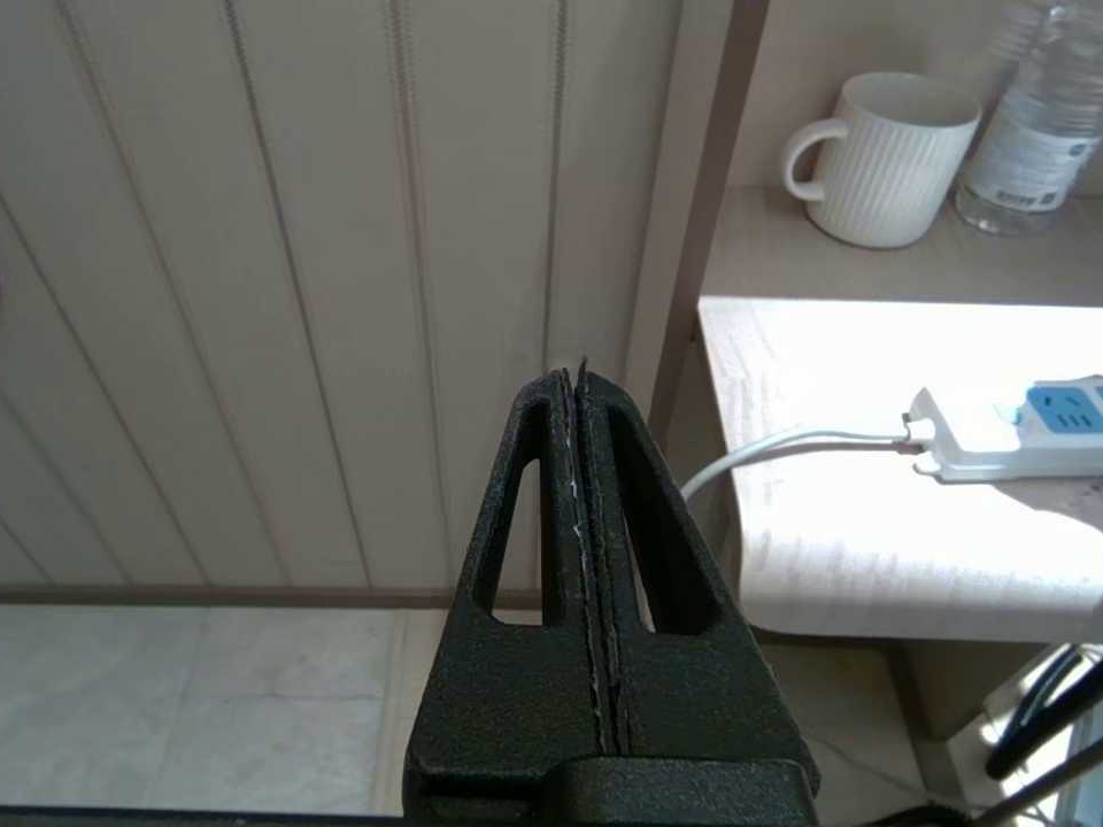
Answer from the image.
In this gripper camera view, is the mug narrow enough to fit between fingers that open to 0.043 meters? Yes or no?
No
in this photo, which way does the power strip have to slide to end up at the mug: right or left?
Left
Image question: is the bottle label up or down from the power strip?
Up
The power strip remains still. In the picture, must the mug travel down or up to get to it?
Down
